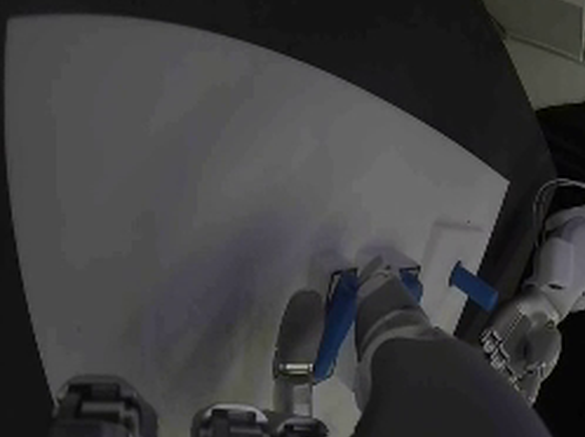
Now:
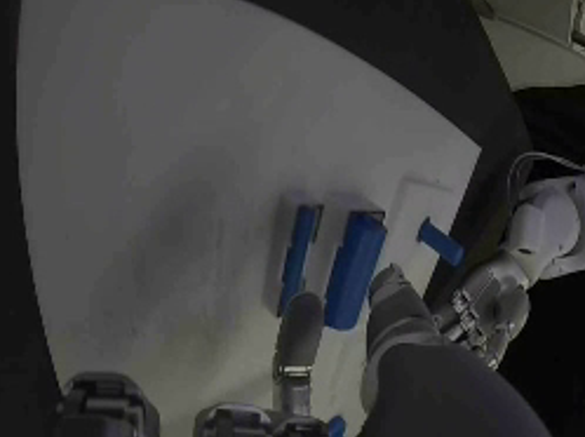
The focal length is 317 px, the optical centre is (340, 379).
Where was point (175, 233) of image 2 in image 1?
[193, 309]
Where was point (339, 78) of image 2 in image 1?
[368, 124]
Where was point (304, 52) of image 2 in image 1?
[329, 98]
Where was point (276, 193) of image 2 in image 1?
[303, 255]
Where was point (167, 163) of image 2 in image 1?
[182, 233]
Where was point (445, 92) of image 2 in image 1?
[474, 128]
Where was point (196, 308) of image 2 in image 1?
[219, 384]
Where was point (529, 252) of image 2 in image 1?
[560, 287]
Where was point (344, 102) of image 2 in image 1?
[373, 149]
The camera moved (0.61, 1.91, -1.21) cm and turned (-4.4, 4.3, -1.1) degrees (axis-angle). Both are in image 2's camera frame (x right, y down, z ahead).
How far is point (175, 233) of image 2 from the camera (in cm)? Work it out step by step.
Same point in image 1: (193, 309)
Lens distortion: too large to triangulate
Estimated depth ≈ 12.4 cm
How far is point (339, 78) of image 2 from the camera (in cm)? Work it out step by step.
Same point in image 1: (368, 124)
Lens distortion: too large to triangulate
Estimated depth ≈ 14.3 cm
